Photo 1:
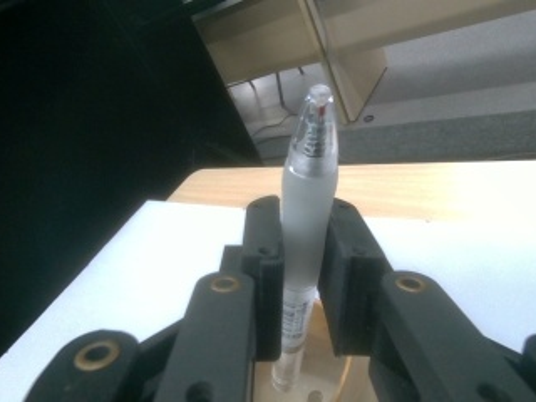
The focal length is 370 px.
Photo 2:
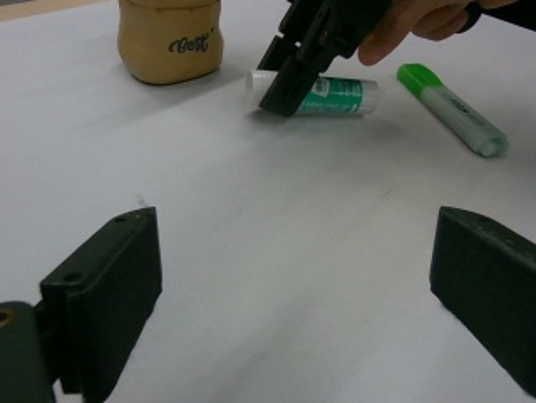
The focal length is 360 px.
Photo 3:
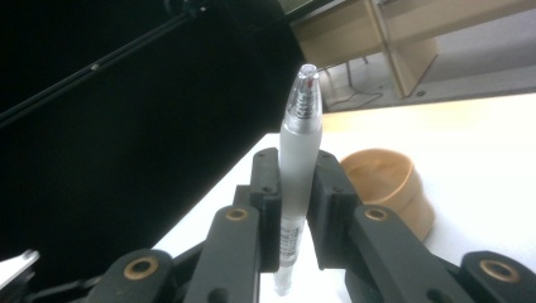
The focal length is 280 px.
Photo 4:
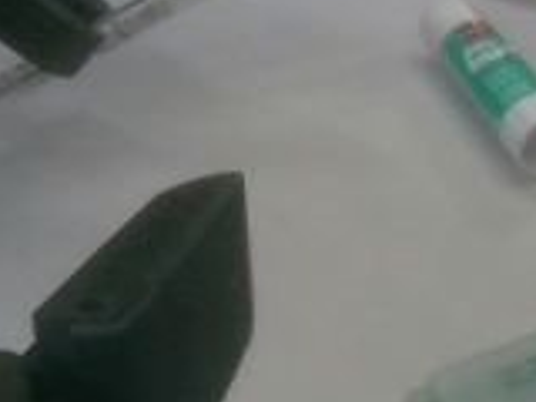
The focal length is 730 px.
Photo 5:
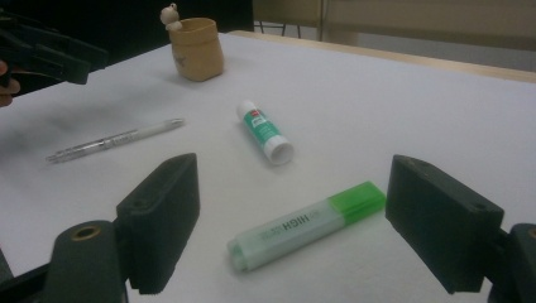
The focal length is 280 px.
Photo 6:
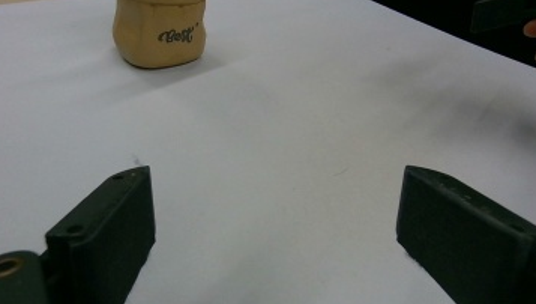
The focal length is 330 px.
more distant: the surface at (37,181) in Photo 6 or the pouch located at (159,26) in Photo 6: The pouch located at (159,26) in Photo 6.
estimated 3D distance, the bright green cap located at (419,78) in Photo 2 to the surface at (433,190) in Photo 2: 12.9 centimetres.
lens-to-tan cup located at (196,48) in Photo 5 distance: 40.3 centimetres.
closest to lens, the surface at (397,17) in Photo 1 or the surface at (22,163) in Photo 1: The surface at (22,163) in Photo 1.
